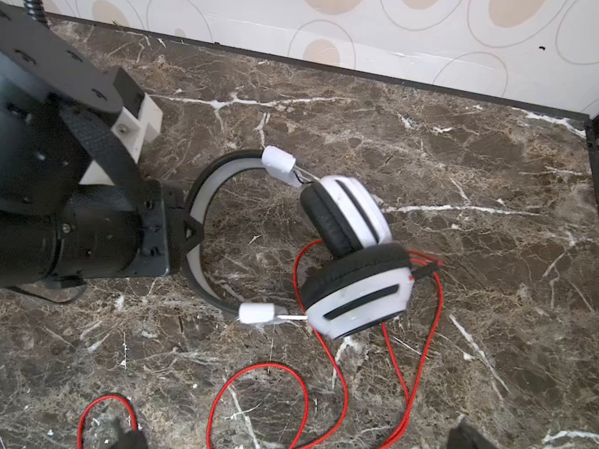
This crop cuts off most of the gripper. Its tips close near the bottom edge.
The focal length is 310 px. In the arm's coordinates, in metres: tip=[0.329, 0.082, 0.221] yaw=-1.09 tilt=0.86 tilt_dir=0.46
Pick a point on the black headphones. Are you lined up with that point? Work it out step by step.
Black headphones: pixel (357, 292)
Spot straight below the gripper: (291, 416)
Offset right in the picture ~ 0.045 m
Offset up in the picture ~ 0.078 m
Picture right, in the arm's axes = (cos(yaw), sin(yaw)) = (cos(-1.09), sin(-1.09)) = (0.462, -0.887)
Picture up, in the arm's axes = (-sin(yaw), cos(yaw)) = (0.887, 0.462)
Move = offset right * picture right + offset up * picture up = 0.045 * (0.462, -0.887) + 0.078 * (0.887, 0.462) = (0.090, -0.004) m
Goal = tip + move = (0.329, 0.082) + (0.090, -0.004) = (0.419, 0.078) m
Length of the move = sqrt(0.090**2 + (-0.004)**2) = 0.090 m
Lined up (within 0.02 m)? 0.090 >= 0.02, so no
